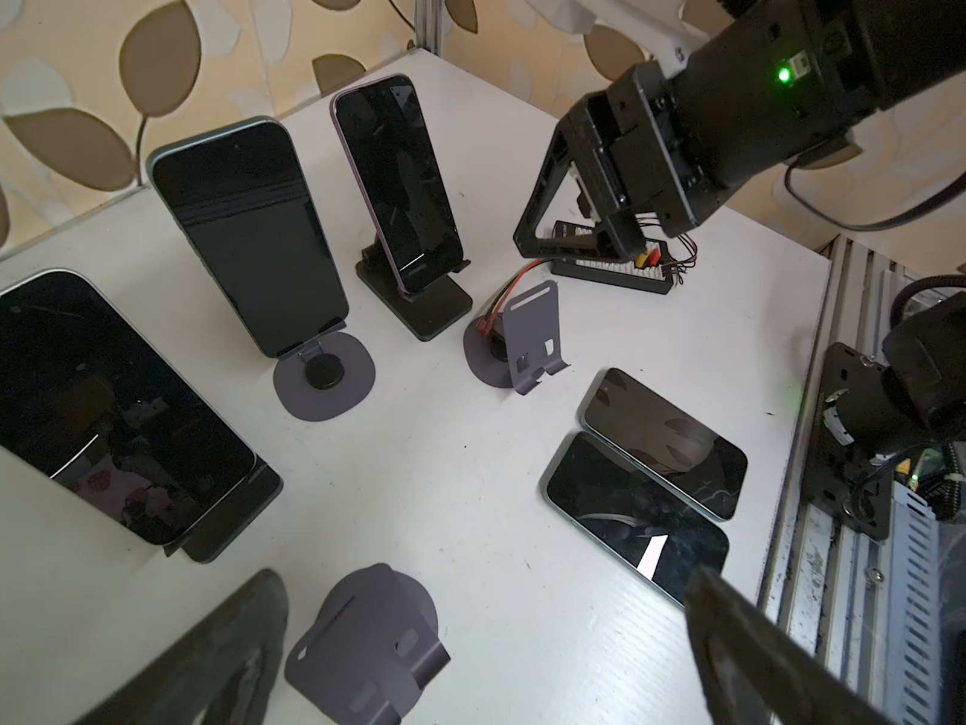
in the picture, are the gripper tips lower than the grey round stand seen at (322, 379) yes
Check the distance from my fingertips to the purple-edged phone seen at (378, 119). roughly 309 mm
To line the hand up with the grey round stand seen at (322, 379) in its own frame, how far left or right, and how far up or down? 143 mm to the left; 85 mm down
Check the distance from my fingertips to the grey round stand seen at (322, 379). roughly 301 mm
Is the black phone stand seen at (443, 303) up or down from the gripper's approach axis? down
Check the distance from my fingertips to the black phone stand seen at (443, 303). roughly 337 mm
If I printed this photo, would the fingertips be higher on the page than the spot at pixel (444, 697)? yes
